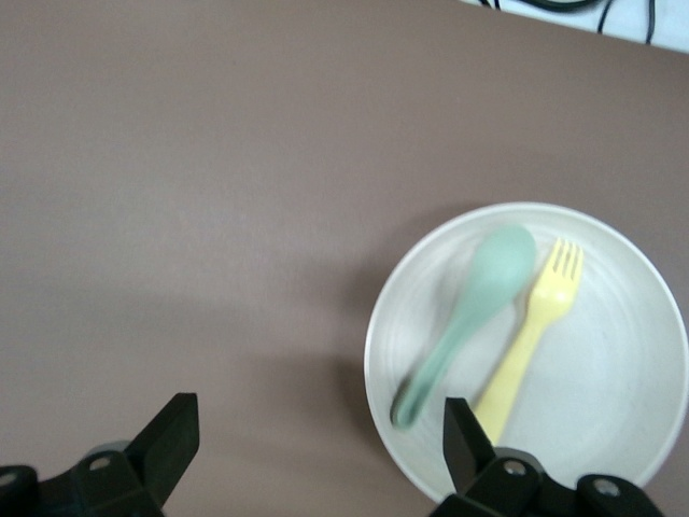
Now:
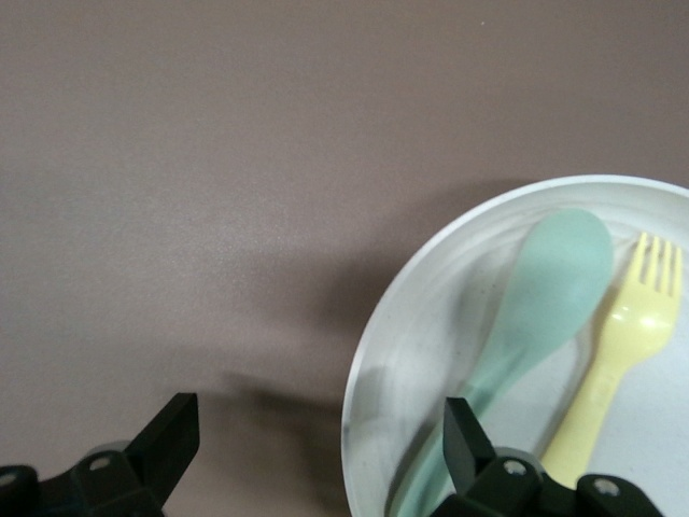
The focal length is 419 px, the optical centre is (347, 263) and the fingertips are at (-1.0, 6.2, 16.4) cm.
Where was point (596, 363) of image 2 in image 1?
[526, 322]
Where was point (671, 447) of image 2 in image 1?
[574, 377]
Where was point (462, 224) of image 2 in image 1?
[440, 234]
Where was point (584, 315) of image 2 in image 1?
[515, 291]
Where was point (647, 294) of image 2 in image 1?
[558, 279]
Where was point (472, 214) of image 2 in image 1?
[446, 227]
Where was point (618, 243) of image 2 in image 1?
[542, 246]
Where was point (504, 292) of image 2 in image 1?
[467, 278]
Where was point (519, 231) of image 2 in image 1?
[477, 238]
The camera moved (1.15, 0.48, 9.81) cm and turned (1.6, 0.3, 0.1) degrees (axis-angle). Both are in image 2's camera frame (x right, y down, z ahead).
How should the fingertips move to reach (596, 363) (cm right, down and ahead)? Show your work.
Same point in image 1: (526, 322)
Lens distortion: small
Without the rotation = (526, 322) rotated by (-1.6, -0.3, -0.1) degrees = (524, 334)
Disparity in x = 524 - 596 = -72 px
Pixels from centre = 524 - 347 = 177 px
Depth = (focal length * move right - pixels from centre * move ahead) / disparity = (419 * 1.15 - 177 * 9.81) / (-72) = (481.85 - 1736.37) / (-72) = -1254.52 / (-72) = 17.4 cm
Right of the camera = (x - centre x) * depth / focal length = (596 - 347) * 17.4 / 419 = 10.3 cm
Down from the camera = (y - centre y) * depth / focal length = (363 - 263) * 17.4 / 419 = 4.2 cm
From the fingertips = (right, down, depth) - fingertips = (10.3, 4.2, 17.4) - (-1.0, 6.2, 16.4) = (11.3, -2.0, 1.0) cm
Is that point where the fingertips would close? no
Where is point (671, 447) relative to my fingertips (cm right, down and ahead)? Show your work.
Same point in image 1: (574, 377)
Lens distortion: small
Without the rotation = (574, 377) rotated by (-1.6, -0.3, -0.1) degrees = (573, 389)
Disparity in x = 573 - 671 = -98 px
Pixels from centre = 573 - 347 = 226 px
Depth = (focal length * move right - pixels from centre * move ahead) / disparity = (419 * 1.15 - 226 * 9.81) / (-98) = (481.85 - 2217.06) / (-98) = -1735.21 / (-98) = 17.7 cm
Right of the camera: about 13.8 cm
Down from the camera: about 7.9 cm
From the fingertips = (right, down, depth) - fingertips = (13.8, 7.9, 17.7) - (-1.0, 6.2, 16.4) = (14.8, 1.7, 1.3) cm
Is that point where the fingertips would close? no
